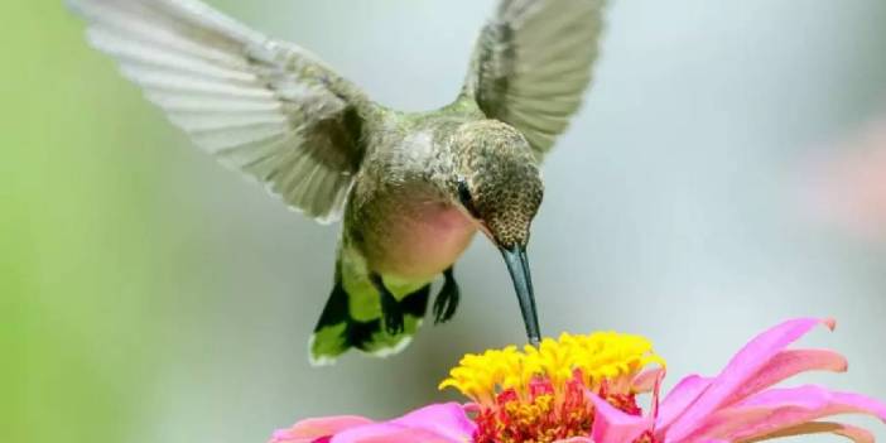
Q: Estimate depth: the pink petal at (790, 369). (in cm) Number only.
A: 23
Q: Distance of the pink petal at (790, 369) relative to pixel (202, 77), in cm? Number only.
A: 12
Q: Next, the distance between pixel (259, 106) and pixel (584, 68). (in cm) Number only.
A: 7
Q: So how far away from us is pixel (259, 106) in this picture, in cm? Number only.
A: 31
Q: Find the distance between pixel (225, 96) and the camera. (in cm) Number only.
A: 30
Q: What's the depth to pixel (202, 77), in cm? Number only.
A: 30
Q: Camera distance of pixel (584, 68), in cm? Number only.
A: 34
